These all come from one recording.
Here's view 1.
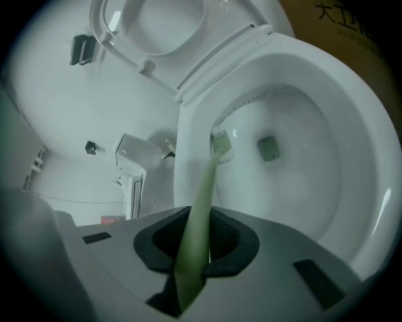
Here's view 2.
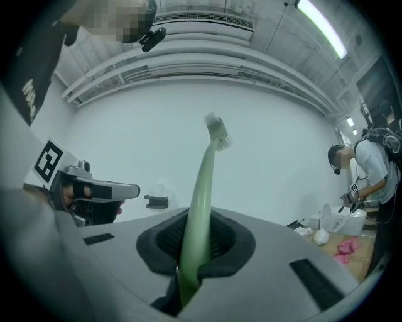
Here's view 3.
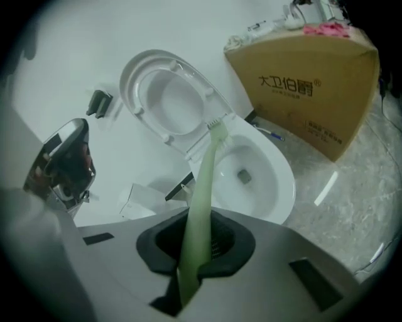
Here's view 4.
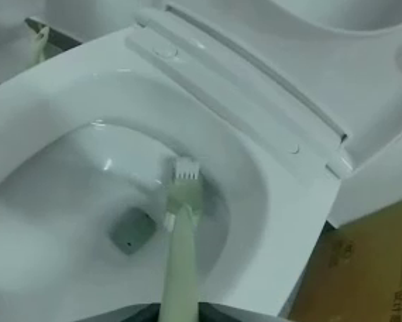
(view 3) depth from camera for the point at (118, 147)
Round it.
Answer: 62 centimetres.
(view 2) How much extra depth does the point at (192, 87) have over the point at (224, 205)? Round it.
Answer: 40 centimetres.
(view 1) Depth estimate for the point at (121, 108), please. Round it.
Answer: 54 centimetres.
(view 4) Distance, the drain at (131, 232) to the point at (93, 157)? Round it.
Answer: 16 centimetres.
